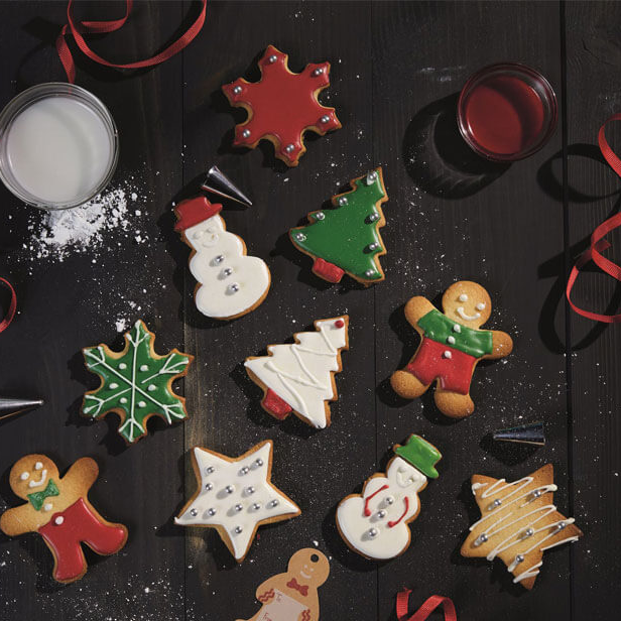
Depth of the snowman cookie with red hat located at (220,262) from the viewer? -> around 617mm
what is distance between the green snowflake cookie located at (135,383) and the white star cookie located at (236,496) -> around 93mm
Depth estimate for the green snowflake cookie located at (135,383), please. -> around 620mm
